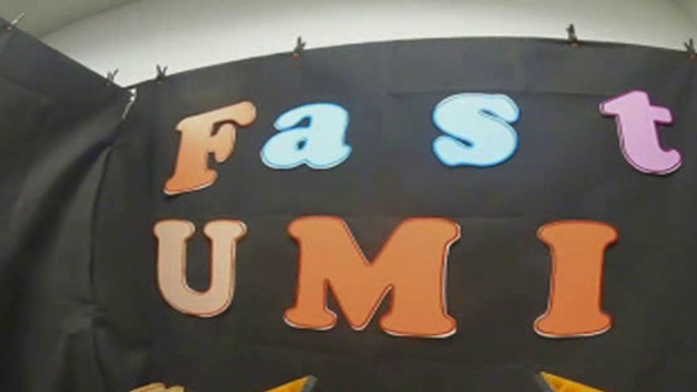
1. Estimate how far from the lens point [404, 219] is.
The estimated depth of point [404, 219] from the camera is 0.808 metres.
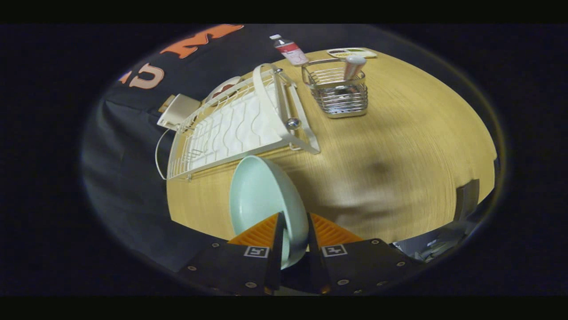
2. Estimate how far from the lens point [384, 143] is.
The estimated depth of point [384, 143] from the camera is 0.167 metres.
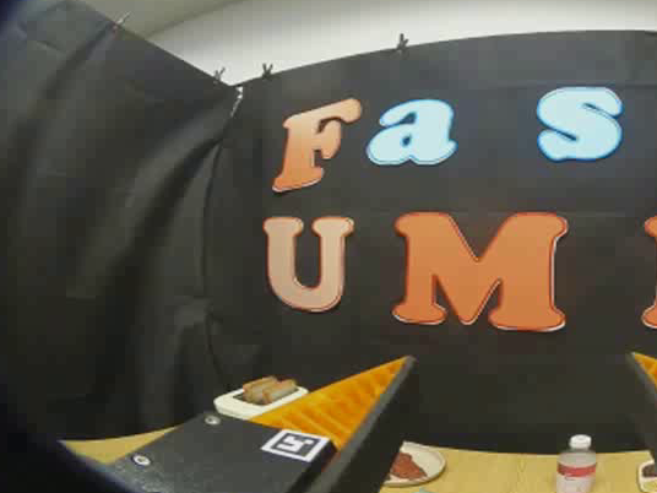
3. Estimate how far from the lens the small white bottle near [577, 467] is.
The estimated depth of the small white bottle near [577, 467] from the camera is 0.487 metres.
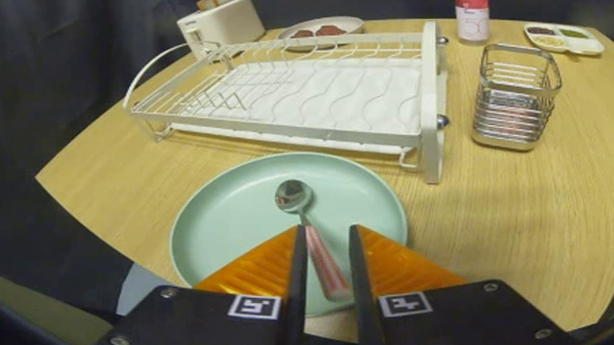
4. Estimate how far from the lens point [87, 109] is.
The estimated depth of point [87, 109] from the camera is 0.903 metres.
